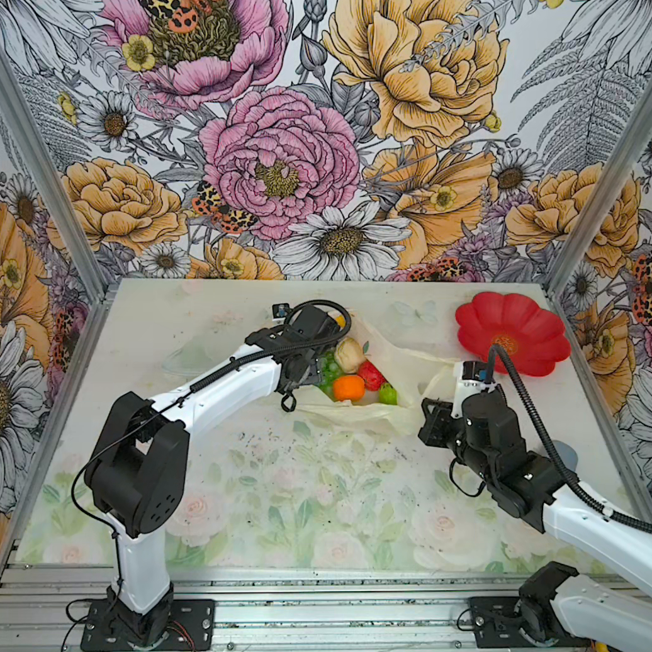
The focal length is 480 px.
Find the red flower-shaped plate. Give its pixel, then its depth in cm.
(531, 337), 113.7 cm
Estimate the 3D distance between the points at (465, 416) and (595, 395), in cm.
63.4
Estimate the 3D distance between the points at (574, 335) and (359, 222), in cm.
61.5
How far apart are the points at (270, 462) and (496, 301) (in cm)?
66.5
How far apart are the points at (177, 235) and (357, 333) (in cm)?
52.2
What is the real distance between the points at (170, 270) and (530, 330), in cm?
90.9
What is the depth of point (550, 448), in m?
0.54
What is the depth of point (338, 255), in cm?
121.2
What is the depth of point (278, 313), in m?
0.84
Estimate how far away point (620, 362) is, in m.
1.03
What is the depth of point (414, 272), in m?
1.26
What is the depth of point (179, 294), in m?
1.23
